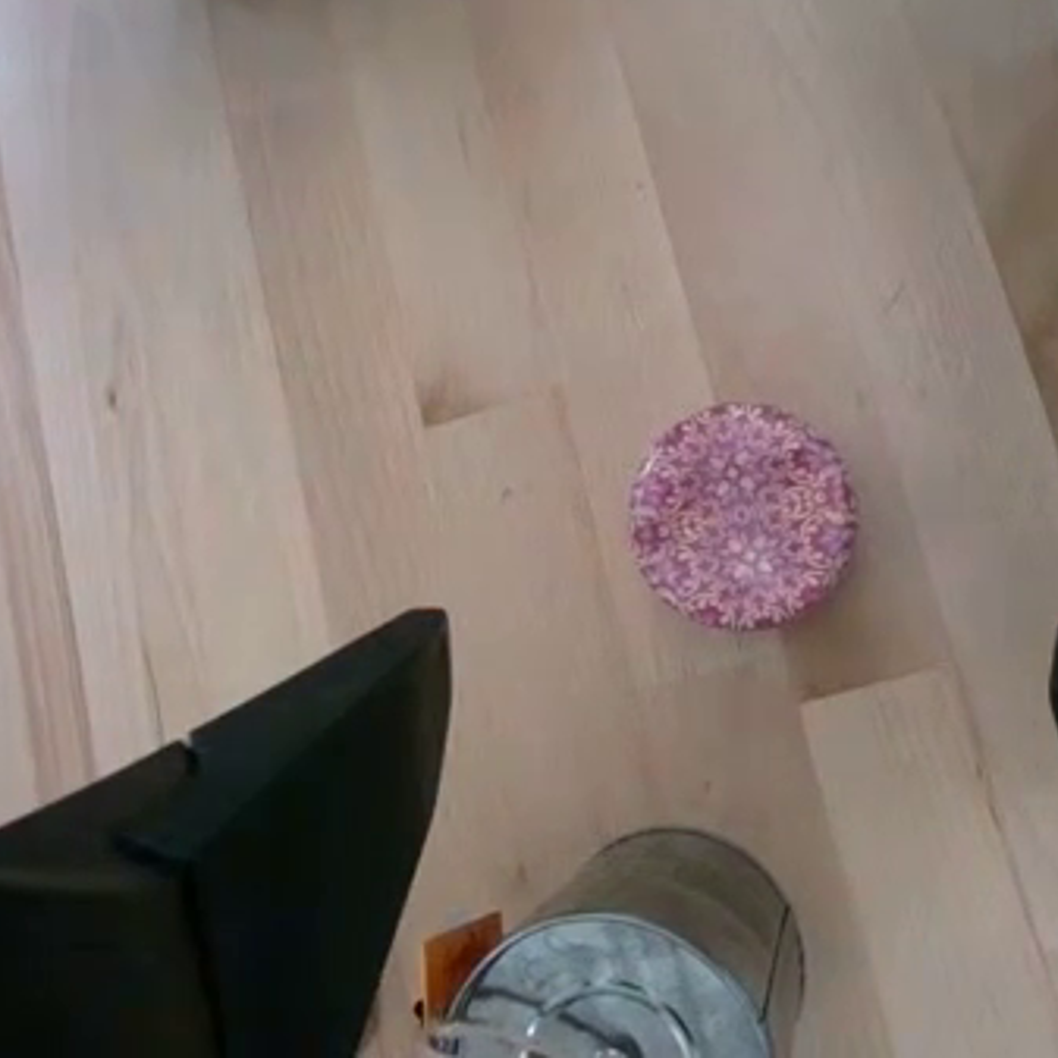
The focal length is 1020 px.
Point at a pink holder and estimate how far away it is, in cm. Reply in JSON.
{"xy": [745, 516], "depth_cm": 27.3}
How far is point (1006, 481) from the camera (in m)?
0.299
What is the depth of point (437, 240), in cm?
34.3
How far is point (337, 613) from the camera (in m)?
0.333
